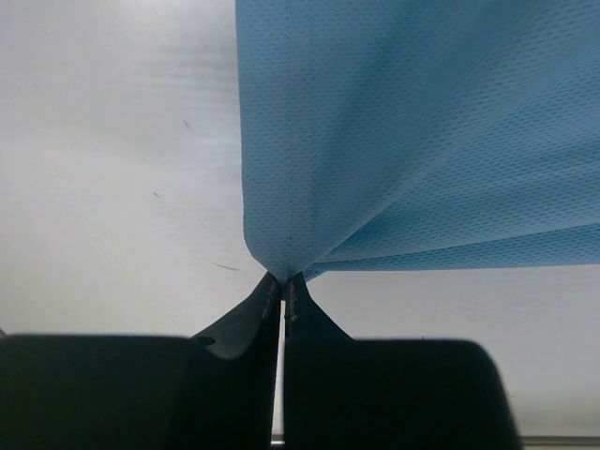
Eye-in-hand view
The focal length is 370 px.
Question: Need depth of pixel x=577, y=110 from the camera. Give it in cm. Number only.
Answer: 13.0

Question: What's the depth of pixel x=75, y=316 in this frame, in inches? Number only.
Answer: 9.9

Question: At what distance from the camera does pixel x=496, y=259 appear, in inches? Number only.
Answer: 6.2

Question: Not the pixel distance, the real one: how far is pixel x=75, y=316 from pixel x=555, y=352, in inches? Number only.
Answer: 13.4

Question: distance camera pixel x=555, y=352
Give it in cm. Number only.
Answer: 26.2

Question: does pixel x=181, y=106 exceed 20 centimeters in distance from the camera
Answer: nope

